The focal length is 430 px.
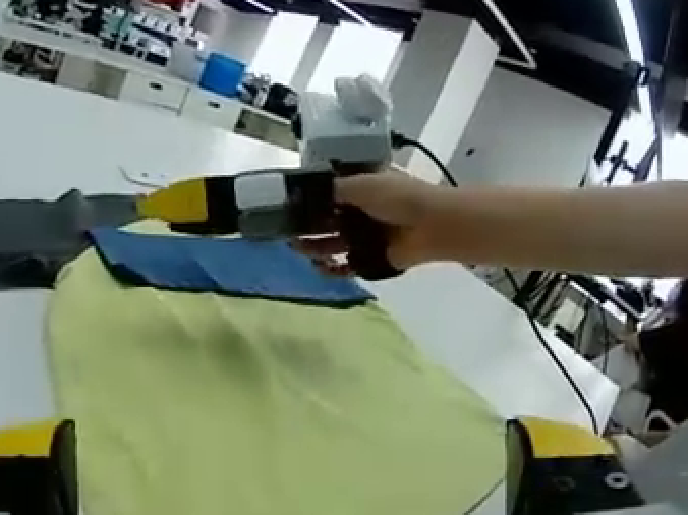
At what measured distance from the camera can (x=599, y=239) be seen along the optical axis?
266 mm

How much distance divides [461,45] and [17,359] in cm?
463.4

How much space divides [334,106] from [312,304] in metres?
0.202

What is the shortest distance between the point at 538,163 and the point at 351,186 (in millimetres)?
4958

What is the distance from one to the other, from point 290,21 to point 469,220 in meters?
5.969

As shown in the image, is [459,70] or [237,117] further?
[459,70]

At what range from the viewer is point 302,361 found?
329 mm

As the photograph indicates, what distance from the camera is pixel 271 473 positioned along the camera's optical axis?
0.697ft

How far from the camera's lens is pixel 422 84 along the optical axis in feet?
13.955

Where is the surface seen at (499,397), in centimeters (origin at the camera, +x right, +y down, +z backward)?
(17.4, 15.2, -43.2)

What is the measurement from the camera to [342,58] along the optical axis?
5.465 m

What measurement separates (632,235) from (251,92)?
2823 millimetres

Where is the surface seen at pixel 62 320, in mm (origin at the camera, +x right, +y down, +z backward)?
(-176, 42, -226)

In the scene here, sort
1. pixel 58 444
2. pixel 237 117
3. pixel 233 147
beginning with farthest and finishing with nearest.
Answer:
pixel 237 117, pixel 233 147, pixel 58 444

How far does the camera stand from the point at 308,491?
213mm

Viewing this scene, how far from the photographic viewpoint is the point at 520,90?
4.693m

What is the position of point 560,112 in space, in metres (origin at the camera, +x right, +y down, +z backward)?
(2.615, -1.657, -4.420)

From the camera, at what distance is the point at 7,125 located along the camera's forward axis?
1.563ft

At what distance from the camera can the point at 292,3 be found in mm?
5264

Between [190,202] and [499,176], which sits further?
[499,176]

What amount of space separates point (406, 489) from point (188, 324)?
0.192 metres

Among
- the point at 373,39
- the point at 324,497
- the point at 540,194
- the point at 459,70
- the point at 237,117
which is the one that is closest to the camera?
the point at 324,497

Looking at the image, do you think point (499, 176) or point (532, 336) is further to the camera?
point (499, 176)
